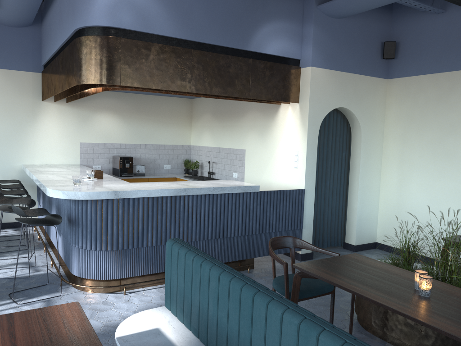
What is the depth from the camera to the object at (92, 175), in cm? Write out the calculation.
Edges: (82, 177), (103, 177)
True size parallel to the image plane ≈ 25.9 cm
Size in the image = 103 - 82 = 21 px
Focal length ≈ 400 px
Distance = focal length * true size / size in the image = 400 * 25.9 / 21 = 493.3 cm
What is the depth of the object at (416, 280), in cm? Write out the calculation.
Edges: (417, 269), (417, 290)
True size parallel to the image plane ≈ 13.3 cm
Size in the image = 290 - 269 = 21 px
Distance = focal length * true size / size in the image = 400 * 13.3 / 21 = 253.3 cm
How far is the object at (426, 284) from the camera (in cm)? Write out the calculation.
Edges: (426, 274), (424, 297)
True size parallel to the image plane ≈ 14.0 cm
Size in the image = sqrt((426 - 424)^2 + (297 - 274)^2) = 23 px
Distance = focal length * true size / size in the image = 400 * 14.0 / 23 = 243.5 cm
